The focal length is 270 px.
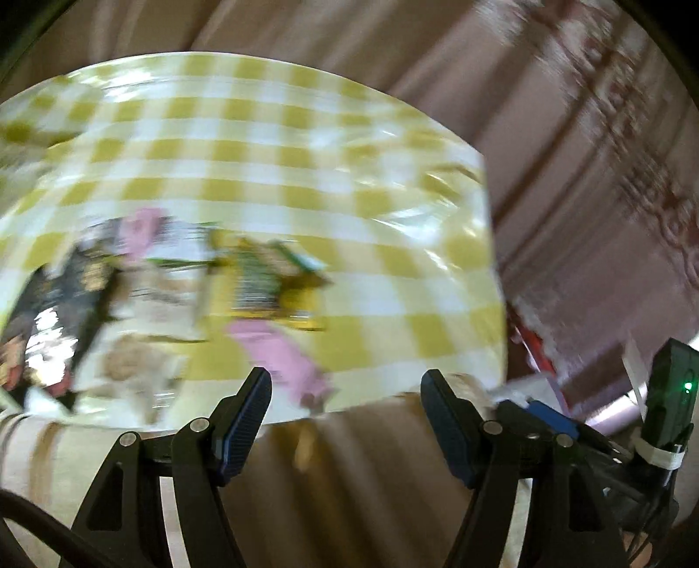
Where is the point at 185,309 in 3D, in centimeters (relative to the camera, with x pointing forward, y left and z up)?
(18.0, 12.2, -0.8)

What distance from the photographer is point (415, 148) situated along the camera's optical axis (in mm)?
362

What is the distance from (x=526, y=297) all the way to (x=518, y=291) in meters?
0.089

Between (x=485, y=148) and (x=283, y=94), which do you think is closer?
(x=283, y=94)

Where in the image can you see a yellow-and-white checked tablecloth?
(271, 144)

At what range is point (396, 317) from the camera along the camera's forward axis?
0.277 meters

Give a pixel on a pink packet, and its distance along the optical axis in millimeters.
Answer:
(280,354), 203 millimeters

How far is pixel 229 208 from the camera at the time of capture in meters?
0.282

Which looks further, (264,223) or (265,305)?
(264,223)

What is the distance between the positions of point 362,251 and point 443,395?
10.12 inches

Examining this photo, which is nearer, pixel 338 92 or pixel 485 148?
pixel 338 92

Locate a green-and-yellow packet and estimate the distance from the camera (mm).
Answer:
(267, 280), 228 mm

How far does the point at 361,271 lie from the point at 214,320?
167mm

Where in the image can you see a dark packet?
[66, 297]

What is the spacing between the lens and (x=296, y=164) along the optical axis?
381 mm

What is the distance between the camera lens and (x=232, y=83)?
344mm

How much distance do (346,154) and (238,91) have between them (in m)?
0.245

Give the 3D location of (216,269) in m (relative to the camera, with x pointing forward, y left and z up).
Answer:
(0.215, 0.112, 0.026)

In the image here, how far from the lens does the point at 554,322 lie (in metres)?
1.233

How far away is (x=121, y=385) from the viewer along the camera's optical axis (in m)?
0.129

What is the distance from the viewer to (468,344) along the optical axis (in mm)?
296
